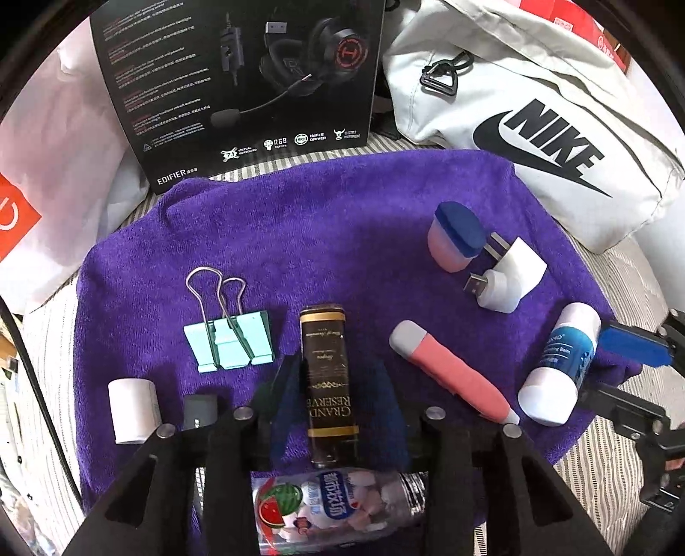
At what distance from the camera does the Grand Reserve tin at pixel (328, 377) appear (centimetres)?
About 11.3 centimetres
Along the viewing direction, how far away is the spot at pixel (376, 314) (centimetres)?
About 14.0 centimetres
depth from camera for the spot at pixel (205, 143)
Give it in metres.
About 0.166 metres
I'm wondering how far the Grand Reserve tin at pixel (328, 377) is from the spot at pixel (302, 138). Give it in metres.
About 0.193 metres
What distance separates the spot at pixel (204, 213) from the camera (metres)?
About 0.137 metres
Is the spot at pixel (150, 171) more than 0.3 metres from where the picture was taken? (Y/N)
N
